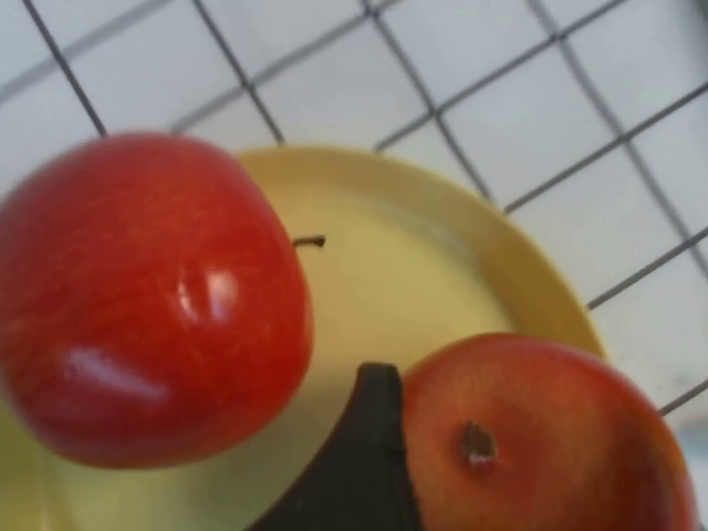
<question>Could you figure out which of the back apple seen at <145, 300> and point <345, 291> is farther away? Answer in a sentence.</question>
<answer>Point <345, 291> is further.</answer>
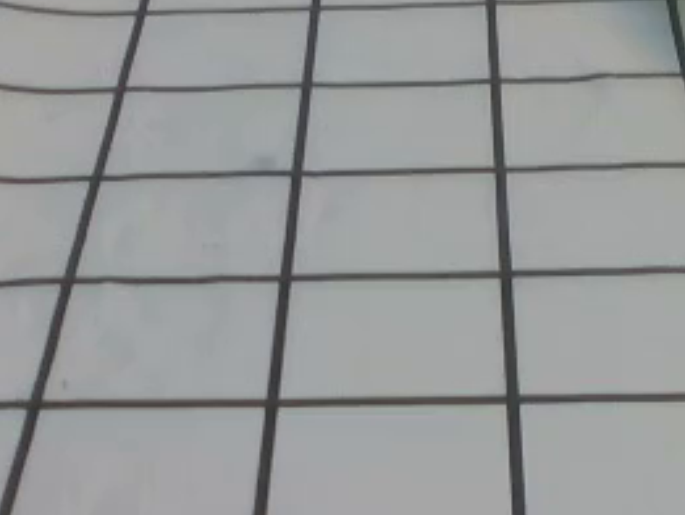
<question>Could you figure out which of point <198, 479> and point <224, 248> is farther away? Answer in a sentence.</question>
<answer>Point <224, 248> is further.</answer>
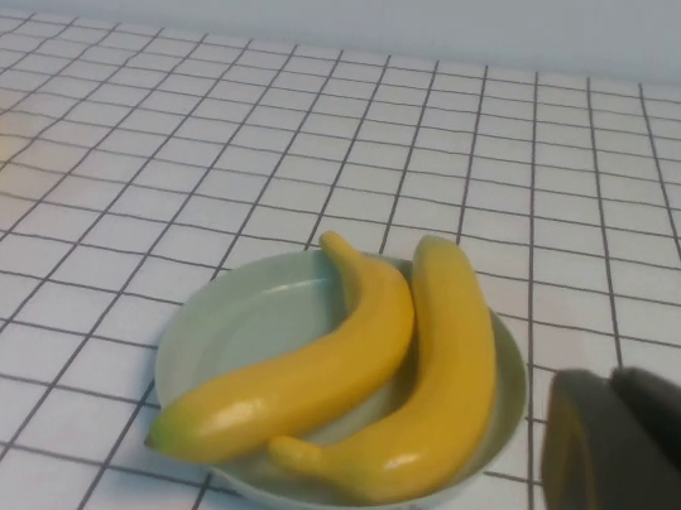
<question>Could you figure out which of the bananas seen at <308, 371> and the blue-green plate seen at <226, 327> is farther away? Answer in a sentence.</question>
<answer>The blue-green plate is further.</answer>
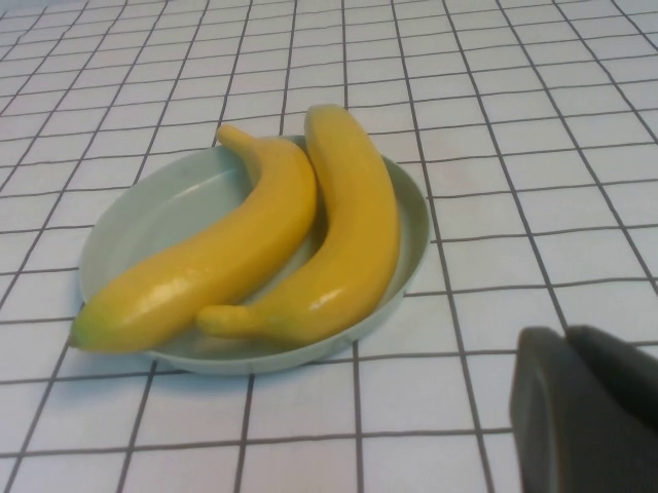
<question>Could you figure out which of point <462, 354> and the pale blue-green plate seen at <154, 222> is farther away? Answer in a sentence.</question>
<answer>The pale blue-green plate seen at <154, 222> is further.</answer>
